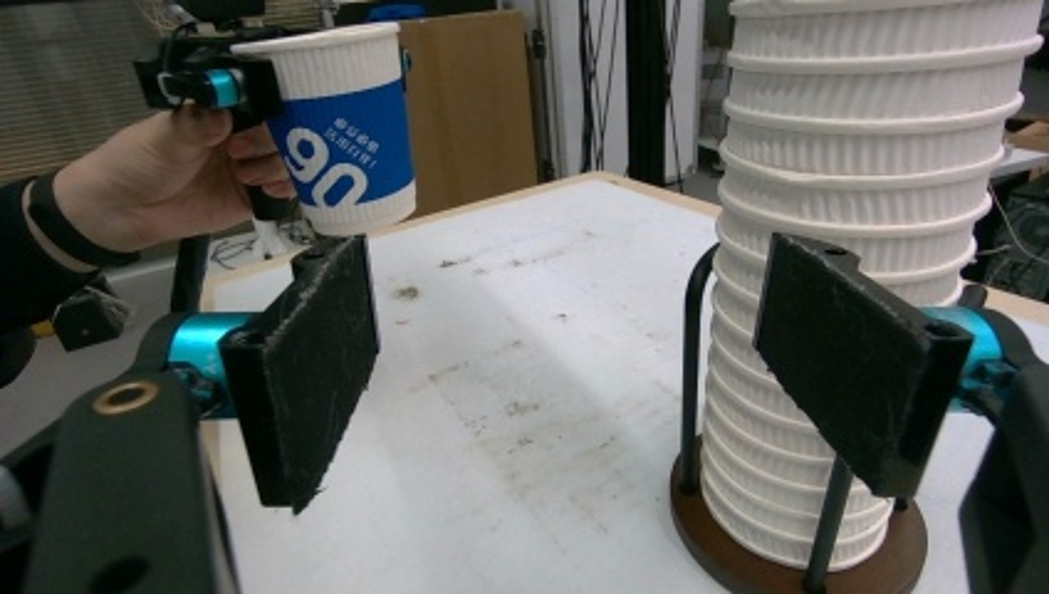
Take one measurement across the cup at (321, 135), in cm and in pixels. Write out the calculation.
Physical size ≈ 6.0 cm
Endpoints: (276, 143), (406, 121)
Size in the image = √((406 − 276)² + (143 − 121)²) = 132 px
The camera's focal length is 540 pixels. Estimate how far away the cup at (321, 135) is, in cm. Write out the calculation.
Depth = focal length × physical size / size in the image = 540 × 6.0 / 132 = 24.5 cm
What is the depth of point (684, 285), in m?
0.467
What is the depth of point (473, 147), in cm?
204.7
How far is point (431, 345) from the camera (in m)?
0.421
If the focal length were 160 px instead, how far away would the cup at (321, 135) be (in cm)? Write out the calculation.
Depth = focal length × physical size / size in the image = 160 × 6.0 / 132 = 7.3 cm
